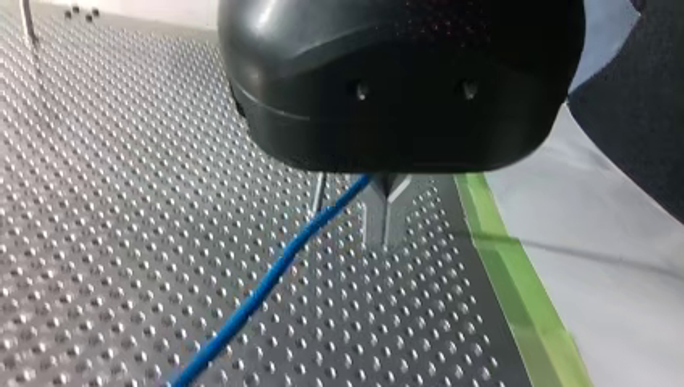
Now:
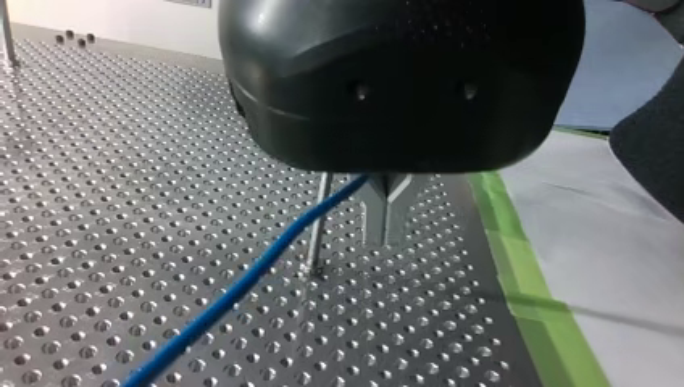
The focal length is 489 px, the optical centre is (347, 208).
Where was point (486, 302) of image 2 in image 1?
[454, 237]
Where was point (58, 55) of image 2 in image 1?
[71, 30]
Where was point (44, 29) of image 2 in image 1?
[53, 6]
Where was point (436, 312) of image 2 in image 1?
[415, 244]
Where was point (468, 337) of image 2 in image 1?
[439, 263]
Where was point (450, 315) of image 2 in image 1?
[426, 246]
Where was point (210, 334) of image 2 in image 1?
[241, 261]
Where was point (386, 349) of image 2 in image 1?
[376, 271]
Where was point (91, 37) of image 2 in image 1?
[96, 12]
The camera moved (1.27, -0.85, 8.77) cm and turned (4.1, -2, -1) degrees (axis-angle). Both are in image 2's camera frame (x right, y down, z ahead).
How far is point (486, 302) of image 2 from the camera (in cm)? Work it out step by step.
Same point in image 1: (454, 237)
Lens distortion: small
With the camera's turn undone = (454, 237) rotated by (-4.1, 2, 1) degrees = (472, 275)
Shift in y = 275 - 302 = -27 px
Pixels from centre = 275 - 208 = 67 px
Depth = (focal length * move down - pixels from centre * move ahead) / shift = (489 * (-0.85) - 67 * 8.77) / (-27) = (-415.65 - 587.59) / (-27) = -1003.24 / (-27) = 37.2 cm
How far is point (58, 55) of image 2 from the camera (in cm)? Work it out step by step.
Same point in image 1: (71, 30)
Lens distortion: small
With the camera's turn undone = (71, 30) rotated by (-4.1, 2, 1) degrees = (102, 67)
Shift in x = 102 - 58 = 44 px
Pixels from centre = 102 - 347 = -245 px
Depth = (focal length * move right - pixels from centre * move ahead) / shift = (489 * 1.27 - (-245) * 8.77) / 44 = (621.03 - (-2148.65)) / 44 = 2769.68 / 44 = 62.9 cm
